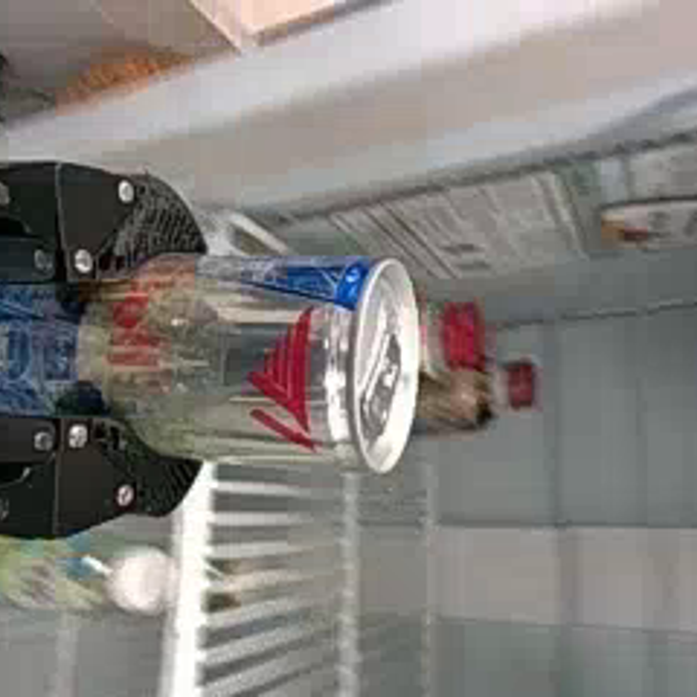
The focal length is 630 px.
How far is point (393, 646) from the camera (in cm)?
57.1
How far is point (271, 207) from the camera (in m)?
0.378
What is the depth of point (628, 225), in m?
0.394
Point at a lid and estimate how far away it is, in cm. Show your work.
Pixel: (140, 570)
Edge pixels: (140, 547), (140, 614)
Apparent span = 614 - 547 = 67 px
Actual span ~ 4.3 cm
Depth = focal length * actual span / apparent span = 630 * 4.3 / 67 = 40.4 cm
